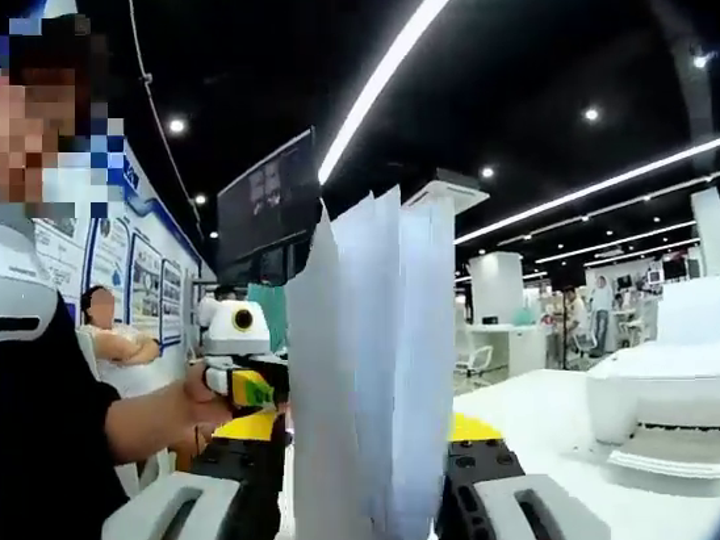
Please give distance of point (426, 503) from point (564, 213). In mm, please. The distance is about 5550 mm.
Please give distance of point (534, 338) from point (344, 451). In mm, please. The distance is about 3740 mm.
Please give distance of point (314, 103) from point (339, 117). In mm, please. The distance is about 299 mm.
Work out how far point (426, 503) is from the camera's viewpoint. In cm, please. Estimated at 5.5 cm.
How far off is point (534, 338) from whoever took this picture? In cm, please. Roughly 296.3 cm from the viewpoint.
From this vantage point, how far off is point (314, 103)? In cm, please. I'd estimate 217.2 cm.
